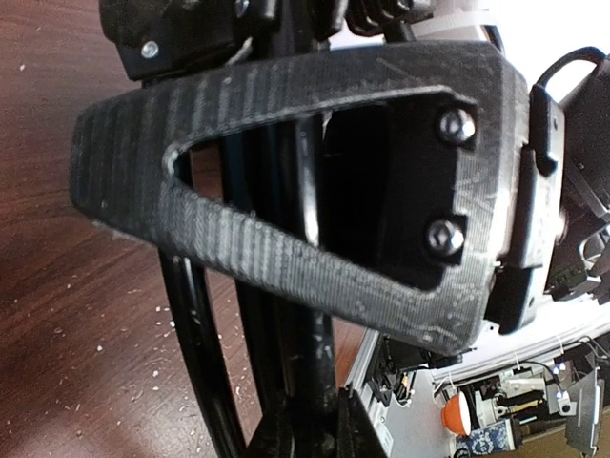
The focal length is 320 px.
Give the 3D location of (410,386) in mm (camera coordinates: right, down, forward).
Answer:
(181, 279, 542)

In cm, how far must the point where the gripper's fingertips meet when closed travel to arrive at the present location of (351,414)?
2.4

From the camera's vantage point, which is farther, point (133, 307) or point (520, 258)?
point (133, 307)

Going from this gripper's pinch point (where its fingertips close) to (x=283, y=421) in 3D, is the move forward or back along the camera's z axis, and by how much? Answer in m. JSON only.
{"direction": "back", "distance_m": 0.025}

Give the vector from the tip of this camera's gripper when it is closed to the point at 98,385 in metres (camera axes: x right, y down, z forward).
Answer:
(-0.125, 0.032, 0.049)

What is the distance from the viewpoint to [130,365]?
6.53 inches

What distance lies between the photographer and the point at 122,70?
241mm

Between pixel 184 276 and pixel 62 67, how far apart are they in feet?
0.841

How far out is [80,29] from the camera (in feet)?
0.663

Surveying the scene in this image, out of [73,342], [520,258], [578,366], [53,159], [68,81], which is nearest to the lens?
[520,258]

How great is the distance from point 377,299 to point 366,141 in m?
0.039

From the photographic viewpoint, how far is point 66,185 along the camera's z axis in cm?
16.7

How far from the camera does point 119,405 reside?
0.147 meters

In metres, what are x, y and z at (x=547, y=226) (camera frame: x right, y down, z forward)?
(0.056, -0.003, 0.063)

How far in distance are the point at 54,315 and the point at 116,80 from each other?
8.43 inches

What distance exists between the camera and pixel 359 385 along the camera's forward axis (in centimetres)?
40.0

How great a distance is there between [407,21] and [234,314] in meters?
0.248

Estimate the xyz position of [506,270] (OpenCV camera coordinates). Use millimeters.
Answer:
(46, 8, 67)

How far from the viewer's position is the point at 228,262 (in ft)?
0.154

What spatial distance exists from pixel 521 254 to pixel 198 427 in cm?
21.8

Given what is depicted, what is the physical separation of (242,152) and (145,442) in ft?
0.615

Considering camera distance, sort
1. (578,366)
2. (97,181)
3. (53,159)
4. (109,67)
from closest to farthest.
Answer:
(97,181) < (53,159) < (109,67) < (578,366)

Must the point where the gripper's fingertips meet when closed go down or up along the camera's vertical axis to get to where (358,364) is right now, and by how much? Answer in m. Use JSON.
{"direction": "down", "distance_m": 0.122}

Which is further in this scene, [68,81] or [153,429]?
[68,81]

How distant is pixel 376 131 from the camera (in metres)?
0.072

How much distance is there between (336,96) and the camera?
4.6 centimetres

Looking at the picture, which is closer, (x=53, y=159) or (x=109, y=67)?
(x=53, y=159)
